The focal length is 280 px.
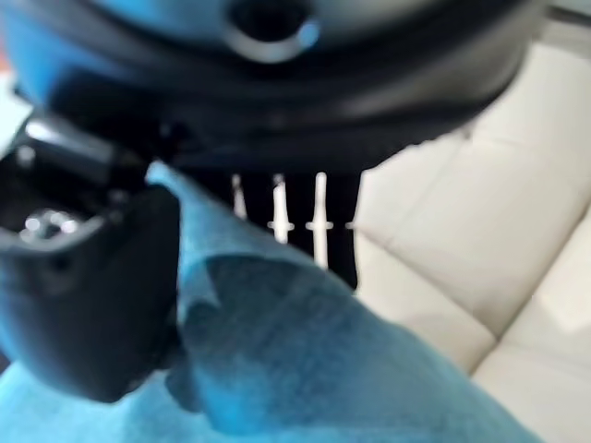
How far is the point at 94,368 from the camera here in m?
0.061

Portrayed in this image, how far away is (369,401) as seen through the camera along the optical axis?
74 millimetres

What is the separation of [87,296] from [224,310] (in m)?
0.036

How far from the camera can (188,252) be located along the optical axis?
0.084m

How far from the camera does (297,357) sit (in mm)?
79

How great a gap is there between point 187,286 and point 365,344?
2.18 inches

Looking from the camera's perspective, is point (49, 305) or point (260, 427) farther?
point (260, 427)

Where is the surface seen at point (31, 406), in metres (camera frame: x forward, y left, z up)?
(0.082, 0.079, -0.053)

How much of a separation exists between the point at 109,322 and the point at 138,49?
52 millimetres

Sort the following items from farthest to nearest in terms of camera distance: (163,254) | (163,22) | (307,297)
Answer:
(307,297), (163,254), (163,22)

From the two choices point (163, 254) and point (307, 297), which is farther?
point (307, 297)

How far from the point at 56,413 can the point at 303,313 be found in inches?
3.10

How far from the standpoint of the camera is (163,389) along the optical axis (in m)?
0.076

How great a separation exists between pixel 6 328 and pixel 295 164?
7.0 centimetres

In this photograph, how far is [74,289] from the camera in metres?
0.051

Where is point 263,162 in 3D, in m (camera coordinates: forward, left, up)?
(0.072, 0.008, 0.018)

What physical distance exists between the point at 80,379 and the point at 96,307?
2.0cm

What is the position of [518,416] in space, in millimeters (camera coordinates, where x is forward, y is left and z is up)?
(282, -230, -190)

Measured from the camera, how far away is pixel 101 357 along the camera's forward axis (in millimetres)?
61

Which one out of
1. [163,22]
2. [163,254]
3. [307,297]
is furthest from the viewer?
[307,297]

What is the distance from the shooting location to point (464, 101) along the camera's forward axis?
58 mm

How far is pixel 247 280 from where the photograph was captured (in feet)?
0.282

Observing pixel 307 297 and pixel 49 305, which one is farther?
pixel 307 297
